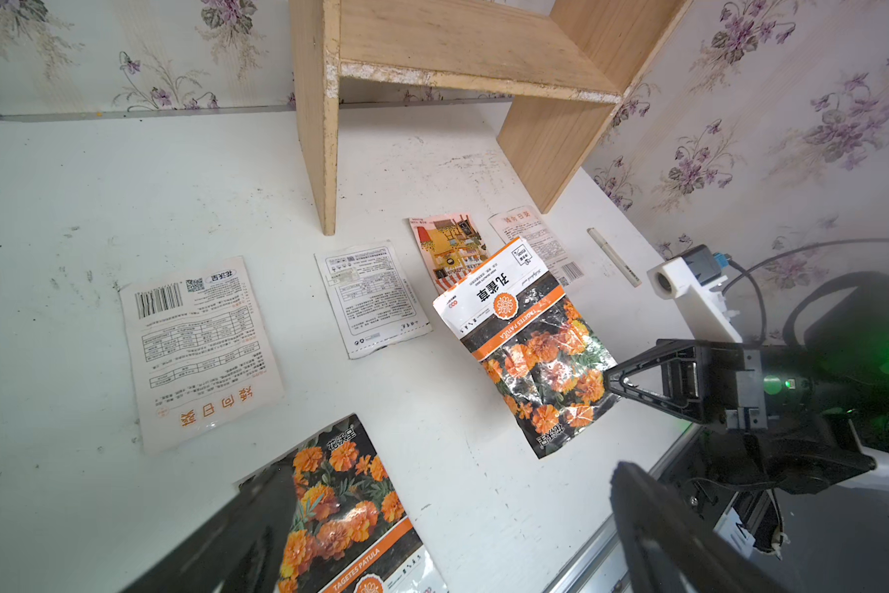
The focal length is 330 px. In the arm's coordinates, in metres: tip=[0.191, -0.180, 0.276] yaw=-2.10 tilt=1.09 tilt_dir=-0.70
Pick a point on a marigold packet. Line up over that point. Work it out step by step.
Marigold packet: at (510, 314)
Going straight down, the gripper lands at: (364, 517)
Error right in the picture ~ 0.098 m
Error up in the picture ~ 0.145 m
Picture right, in the arm's axes = (cos(yaw), sin(yaw)) = (cos(-2.10), sin(-2.10)) = (-0.505, -0.863)
Picture up, in the arm's axes = (-sin(yaw), cos(yaw)) = (0.863, -0.505)
Move = error right * picture right + error up * picture up = 0.098 * (-0.505, -0.863) + 0.145 * (0.863, -0.505) = (0.076, -0.158) m
Target = tip + move = (0.191, -0.180) + (0.076, -0.158) = (0.267, -0.338) m
Length of the move = sqrt(0.076**2 + (-0.158)**2) = 0.175 m
Already lined up (within 0.02 m)? 0.175 >= 0.02, so no
